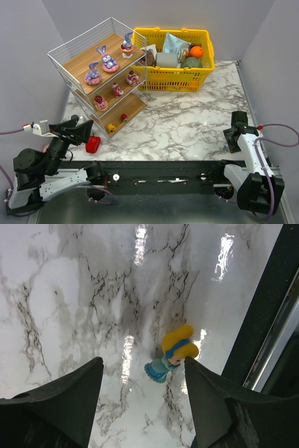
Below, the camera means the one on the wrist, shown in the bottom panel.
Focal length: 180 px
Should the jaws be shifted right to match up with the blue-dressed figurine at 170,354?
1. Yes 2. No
1
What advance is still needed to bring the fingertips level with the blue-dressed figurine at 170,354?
0.8 centimetres
